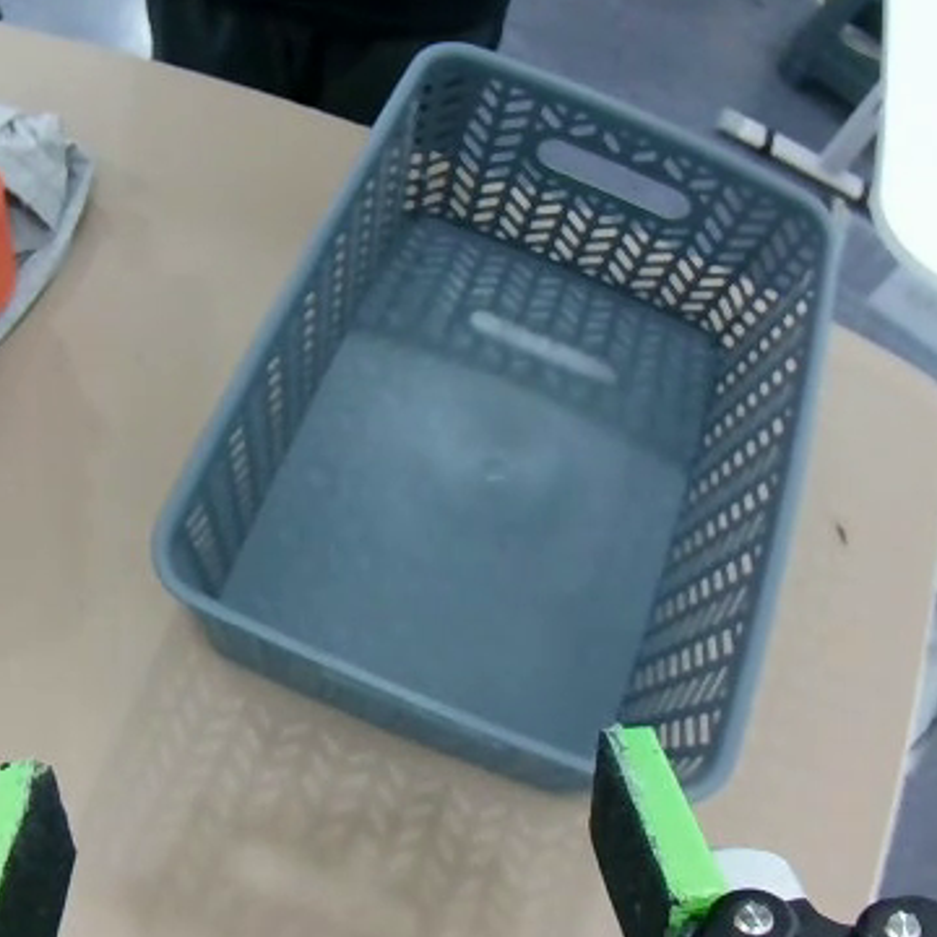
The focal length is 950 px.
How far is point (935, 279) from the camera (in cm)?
58.9
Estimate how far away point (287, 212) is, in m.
0.52
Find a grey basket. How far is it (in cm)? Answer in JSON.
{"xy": [482, 506], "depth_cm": 47.0}
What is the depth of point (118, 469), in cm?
46.0
